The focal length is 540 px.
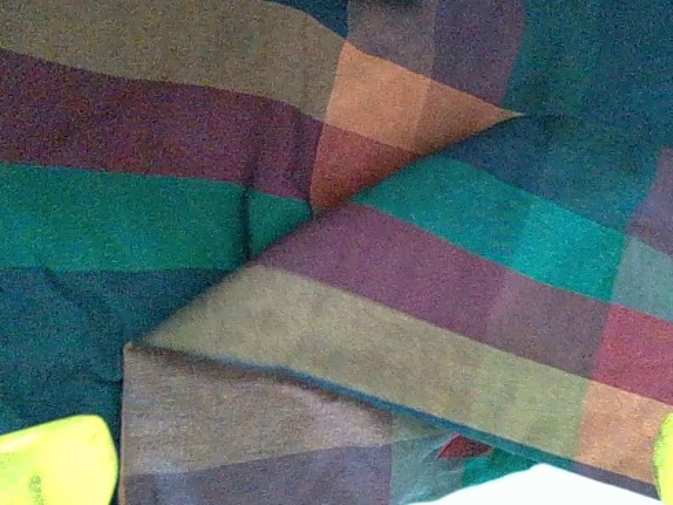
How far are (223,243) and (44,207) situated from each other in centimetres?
6.2

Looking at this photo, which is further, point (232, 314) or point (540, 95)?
point (540, 95)

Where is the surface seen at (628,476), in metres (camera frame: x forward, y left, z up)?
(0.228, -0.128, -0.098)

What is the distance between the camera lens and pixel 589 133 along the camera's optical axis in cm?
24.4

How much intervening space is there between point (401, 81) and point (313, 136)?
2.20 inches

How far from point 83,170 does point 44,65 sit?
36 millimetres

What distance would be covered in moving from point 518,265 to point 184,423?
0.15 m

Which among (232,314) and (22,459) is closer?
(22,459)

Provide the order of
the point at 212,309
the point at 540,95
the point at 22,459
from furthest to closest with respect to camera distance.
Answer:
1. the point at 540,95
2. the point at 212,309
3. the point at 22,459

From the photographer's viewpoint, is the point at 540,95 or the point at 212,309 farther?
the point at 540,95

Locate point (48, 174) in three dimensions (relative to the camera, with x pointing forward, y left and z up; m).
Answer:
(0.186, 0.096, 0.026)

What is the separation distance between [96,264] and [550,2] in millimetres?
257

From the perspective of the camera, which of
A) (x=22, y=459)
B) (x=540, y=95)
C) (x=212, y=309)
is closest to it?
(x=22, y=459)

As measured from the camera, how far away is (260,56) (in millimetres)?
221

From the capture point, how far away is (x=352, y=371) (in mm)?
214

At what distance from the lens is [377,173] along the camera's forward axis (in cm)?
24.6

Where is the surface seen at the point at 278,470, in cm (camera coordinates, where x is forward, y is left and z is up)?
(21.6, 2.3, -8.6)

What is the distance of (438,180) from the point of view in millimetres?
228

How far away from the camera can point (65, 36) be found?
0.19m

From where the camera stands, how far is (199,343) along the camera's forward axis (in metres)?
0.19

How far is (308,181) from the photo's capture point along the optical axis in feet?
0.75

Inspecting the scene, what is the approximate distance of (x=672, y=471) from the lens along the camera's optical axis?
0.281 feet

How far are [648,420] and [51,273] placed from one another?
0.25 metres
